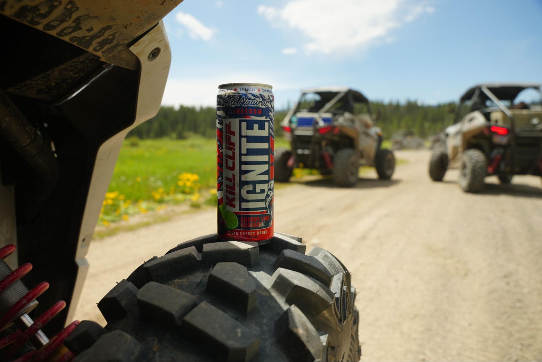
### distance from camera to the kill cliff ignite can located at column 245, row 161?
46.5 cm

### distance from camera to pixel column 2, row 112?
44.5 cm

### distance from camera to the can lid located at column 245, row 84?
46.5 cm

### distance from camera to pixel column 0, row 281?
44.4 cm

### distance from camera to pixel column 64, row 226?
49.8 cm

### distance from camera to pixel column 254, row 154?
46.6 cm

